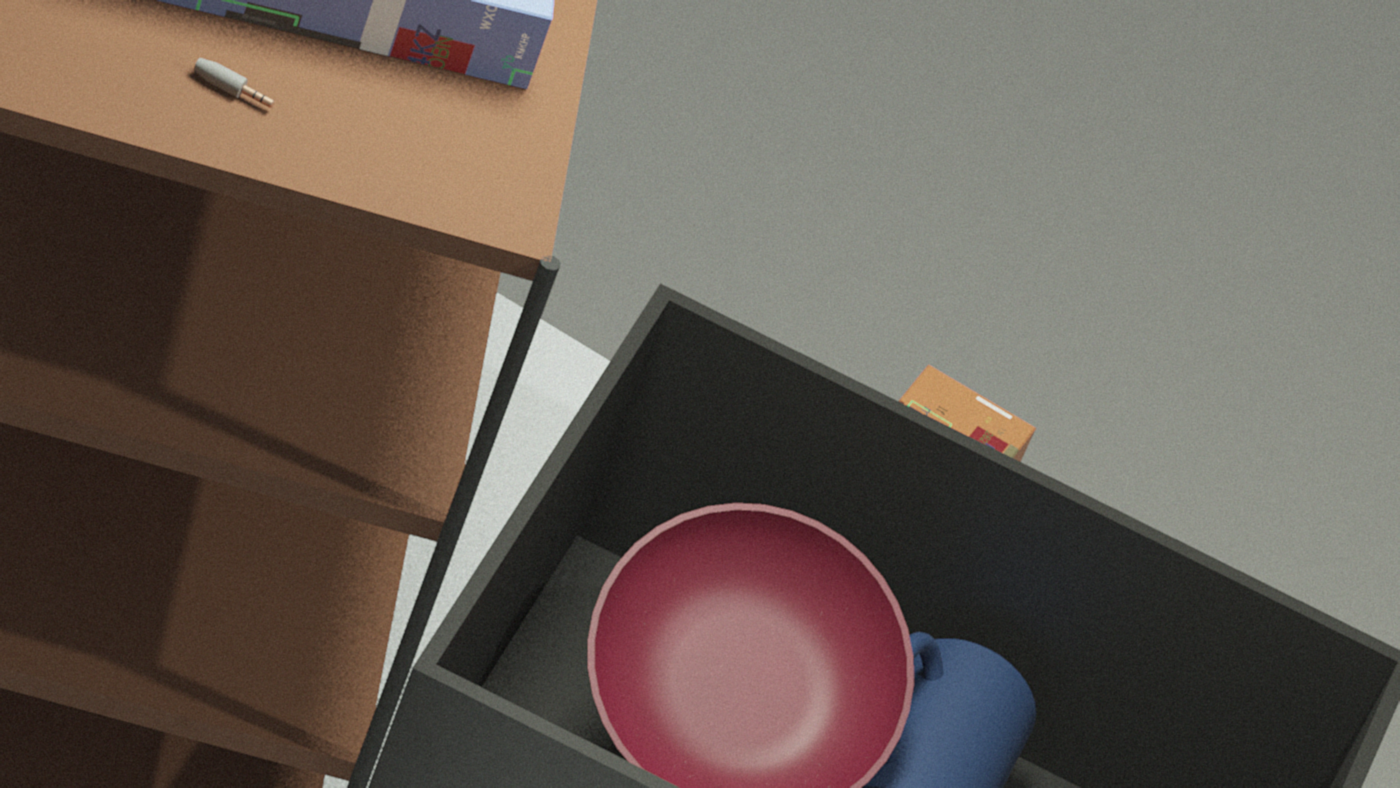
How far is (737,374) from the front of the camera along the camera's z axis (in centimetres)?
278.0

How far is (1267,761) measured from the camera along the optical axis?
9.191 ft

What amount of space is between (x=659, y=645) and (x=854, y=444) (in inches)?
5.57

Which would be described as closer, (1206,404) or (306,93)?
(306,93)

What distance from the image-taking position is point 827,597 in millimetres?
2742

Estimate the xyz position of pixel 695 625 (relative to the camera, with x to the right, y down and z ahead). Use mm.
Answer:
(-2, 109, 2734)

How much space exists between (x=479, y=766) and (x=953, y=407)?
1.257ft

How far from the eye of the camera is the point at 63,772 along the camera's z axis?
2666 mm

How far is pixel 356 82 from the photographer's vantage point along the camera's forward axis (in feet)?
7.692

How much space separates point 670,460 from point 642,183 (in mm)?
1651

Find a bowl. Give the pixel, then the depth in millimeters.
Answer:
(750, 654), 2734 millimeters

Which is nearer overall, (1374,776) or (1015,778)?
(1015,778)

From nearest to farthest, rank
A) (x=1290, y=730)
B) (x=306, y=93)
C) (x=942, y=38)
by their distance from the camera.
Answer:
(x=306, y=93) → (x=1290, y=730) → (x=942, y=38)

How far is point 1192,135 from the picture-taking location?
469.7 cm

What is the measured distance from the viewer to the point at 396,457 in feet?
7.953

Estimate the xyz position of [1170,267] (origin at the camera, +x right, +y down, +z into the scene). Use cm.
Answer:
(37.0, -9.9, 457.4)

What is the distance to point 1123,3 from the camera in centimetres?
479.2

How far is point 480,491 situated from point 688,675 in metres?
0.209
